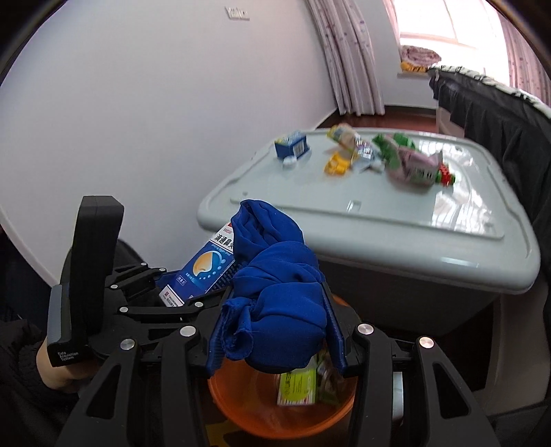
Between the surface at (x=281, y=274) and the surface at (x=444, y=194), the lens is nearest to the surface at (x=281, y=274).
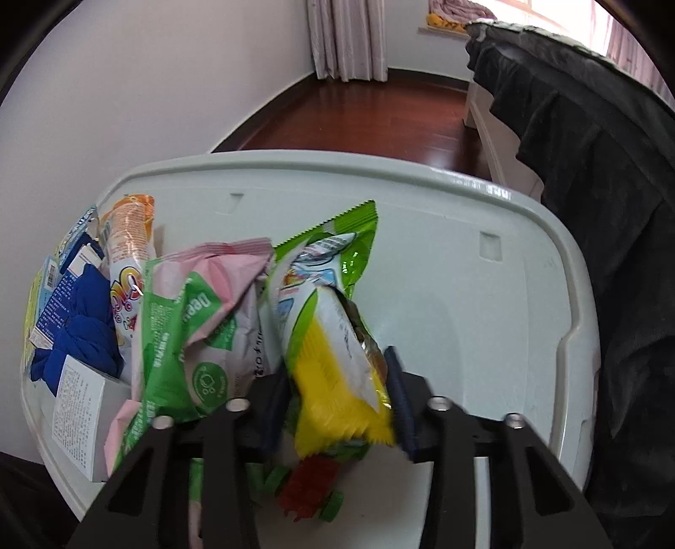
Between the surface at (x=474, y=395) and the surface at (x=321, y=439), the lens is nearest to the surface at (x=321, y=439).
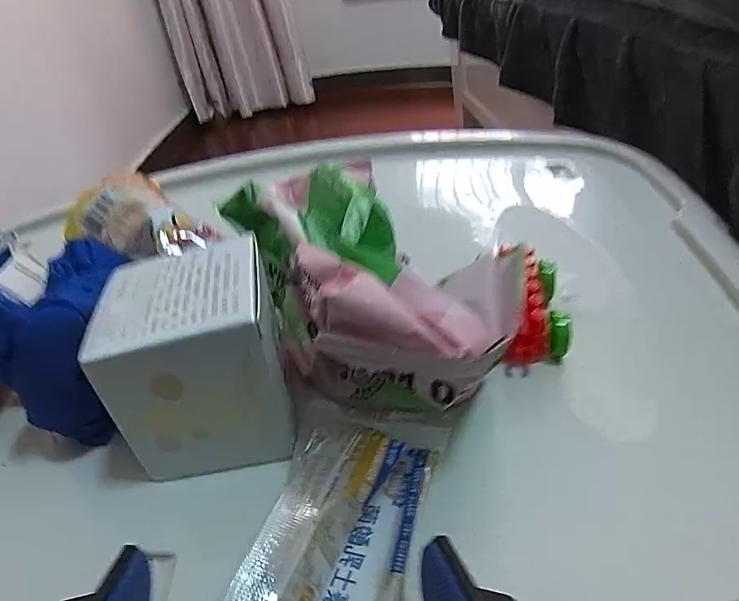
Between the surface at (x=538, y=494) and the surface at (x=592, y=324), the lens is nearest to the surface at (x=538, y=494).
